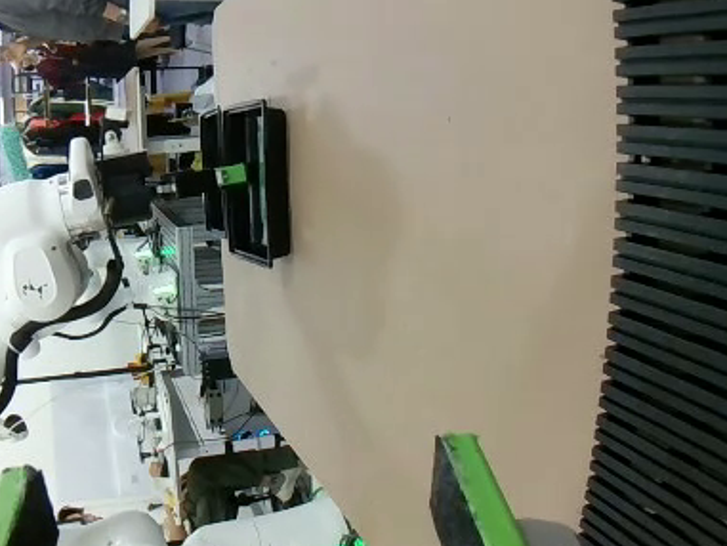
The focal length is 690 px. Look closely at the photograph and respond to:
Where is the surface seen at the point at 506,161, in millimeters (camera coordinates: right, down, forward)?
(82, -63, 384)

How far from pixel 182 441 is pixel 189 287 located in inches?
27.25

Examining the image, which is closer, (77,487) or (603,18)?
(603,18)

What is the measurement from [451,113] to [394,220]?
0.118 metres

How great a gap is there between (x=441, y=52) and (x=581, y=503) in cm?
28.6

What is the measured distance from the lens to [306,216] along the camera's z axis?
0.714m

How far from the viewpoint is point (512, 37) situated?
36.3 cm

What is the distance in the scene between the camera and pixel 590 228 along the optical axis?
324mm

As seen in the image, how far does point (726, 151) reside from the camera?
0.222 metres

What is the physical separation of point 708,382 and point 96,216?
69.9 cm

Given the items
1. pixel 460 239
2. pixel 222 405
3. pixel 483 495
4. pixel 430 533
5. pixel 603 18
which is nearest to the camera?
pixel 483 495

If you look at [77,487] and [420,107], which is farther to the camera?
[77,487]

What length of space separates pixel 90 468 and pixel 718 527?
2.750 metres

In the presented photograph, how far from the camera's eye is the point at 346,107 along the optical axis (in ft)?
1.935

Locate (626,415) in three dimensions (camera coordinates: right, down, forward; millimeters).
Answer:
(115, 60, 281)

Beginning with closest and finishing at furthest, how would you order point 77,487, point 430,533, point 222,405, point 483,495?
point 483,495 → point 430,533 → point 77,487 → point 222,405

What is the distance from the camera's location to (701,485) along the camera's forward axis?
24.1 cm

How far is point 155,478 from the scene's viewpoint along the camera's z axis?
2617 mm

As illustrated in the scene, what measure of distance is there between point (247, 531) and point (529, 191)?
85.3cm

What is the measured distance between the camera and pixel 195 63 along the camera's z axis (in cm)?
478.3

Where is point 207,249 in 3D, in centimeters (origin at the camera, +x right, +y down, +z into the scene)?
(-60.5, -9.4, 263.8)

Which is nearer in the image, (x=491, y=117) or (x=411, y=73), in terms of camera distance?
(x=491, y=117)

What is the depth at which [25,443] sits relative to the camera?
8.713ft
